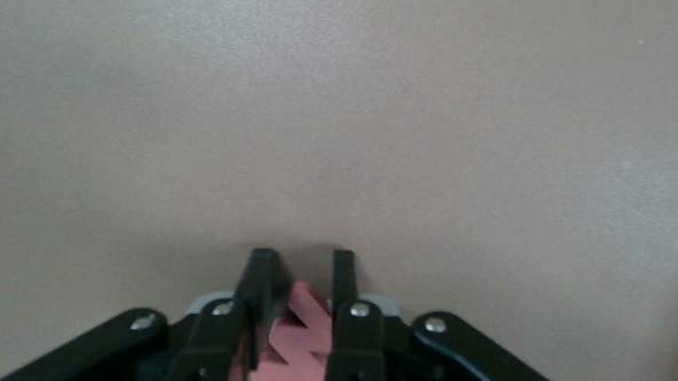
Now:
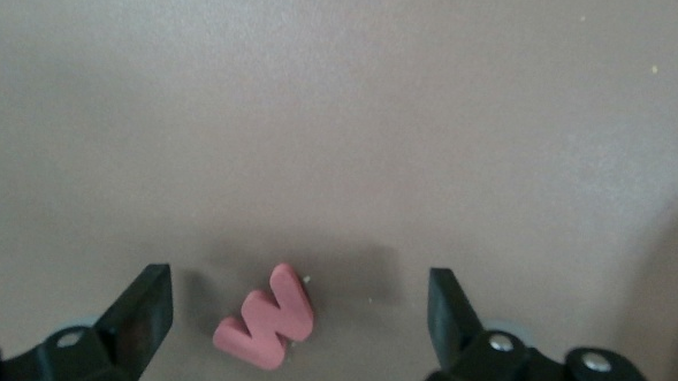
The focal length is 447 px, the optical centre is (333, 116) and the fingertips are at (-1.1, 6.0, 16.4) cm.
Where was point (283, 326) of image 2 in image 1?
[315, 344]
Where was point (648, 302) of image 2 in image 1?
out of view
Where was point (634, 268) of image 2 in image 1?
out of view
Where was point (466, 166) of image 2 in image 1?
[515, 189]
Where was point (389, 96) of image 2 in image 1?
[439, 115]
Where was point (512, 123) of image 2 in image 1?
[565, 147]
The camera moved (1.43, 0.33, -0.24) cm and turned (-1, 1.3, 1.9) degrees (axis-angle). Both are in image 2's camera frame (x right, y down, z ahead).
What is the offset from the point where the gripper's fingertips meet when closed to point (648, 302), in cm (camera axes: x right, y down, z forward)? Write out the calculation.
In image 1: out of view, so can't triangulate
Depth by eye ≈ 16.3 cm
Right of the camera ≈ 11.7 cm
Down from the camera ≈ 6.8 cm
Offset = (right, down, depth) − fingertips = (11.7, 6.8, 16.3) − (-1.1, 6.0, 16.4) = (12.8, 0.8, -0.1) cm
Between the fingers? no
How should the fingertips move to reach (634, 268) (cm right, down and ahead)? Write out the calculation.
In image 1: out of view, so can't triangulate
Depth by eye ≈ 16.4 cm
Right of the camera ≈ 11.2 cm
Down from the camera ≈ 5.7 cm
Offset = (right, down, depth) − fingertips = (11.2, 5.7, 16.4) − (-1.1, 6.0, 16.4) = (12.3, -0.3, 0.0) cm
Between the fingers? no
